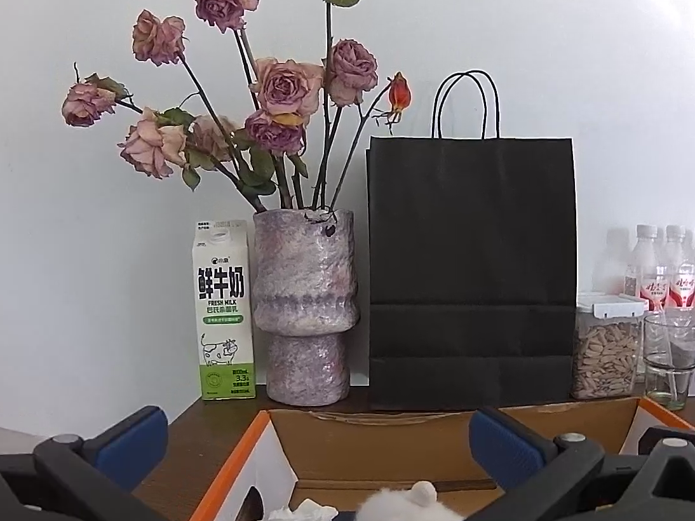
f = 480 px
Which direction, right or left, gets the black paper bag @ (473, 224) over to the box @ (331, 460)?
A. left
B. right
A
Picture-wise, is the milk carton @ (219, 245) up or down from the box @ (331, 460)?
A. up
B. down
A
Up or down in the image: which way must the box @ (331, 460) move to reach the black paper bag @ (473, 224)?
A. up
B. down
A
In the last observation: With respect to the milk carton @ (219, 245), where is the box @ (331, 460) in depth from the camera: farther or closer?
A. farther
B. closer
B
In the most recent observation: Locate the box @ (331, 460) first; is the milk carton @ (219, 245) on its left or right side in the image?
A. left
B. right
A
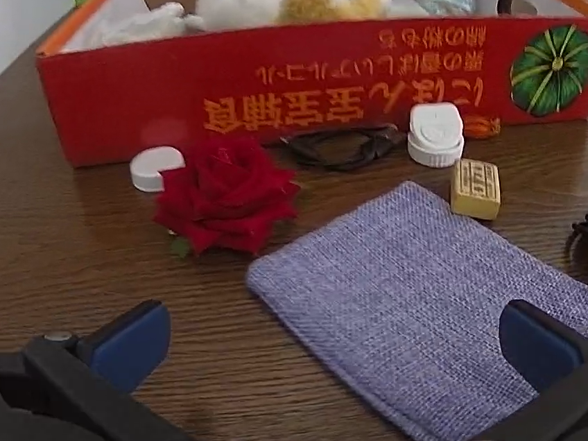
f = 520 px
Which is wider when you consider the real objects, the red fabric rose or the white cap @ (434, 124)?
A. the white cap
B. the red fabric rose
B
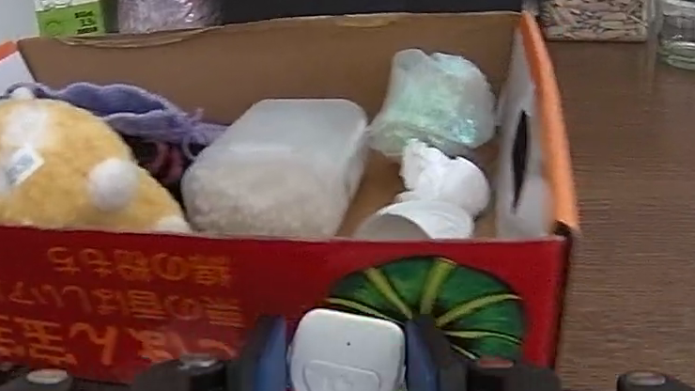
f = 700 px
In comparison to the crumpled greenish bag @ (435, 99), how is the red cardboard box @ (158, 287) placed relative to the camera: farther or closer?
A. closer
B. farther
A
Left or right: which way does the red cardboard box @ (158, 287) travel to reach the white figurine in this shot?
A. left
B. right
B
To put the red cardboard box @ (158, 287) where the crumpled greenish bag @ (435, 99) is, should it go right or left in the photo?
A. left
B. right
B
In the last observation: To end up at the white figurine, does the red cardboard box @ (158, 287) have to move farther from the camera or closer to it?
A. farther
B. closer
A
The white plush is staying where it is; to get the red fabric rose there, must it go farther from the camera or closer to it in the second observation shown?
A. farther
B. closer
A
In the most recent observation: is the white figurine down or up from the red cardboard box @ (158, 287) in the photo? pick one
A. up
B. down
A
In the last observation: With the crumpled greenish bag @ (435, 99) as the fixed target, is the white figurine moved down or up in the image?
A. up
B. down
A
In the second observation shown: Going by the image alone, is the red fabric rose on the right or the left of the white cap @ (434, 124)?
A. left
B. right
A
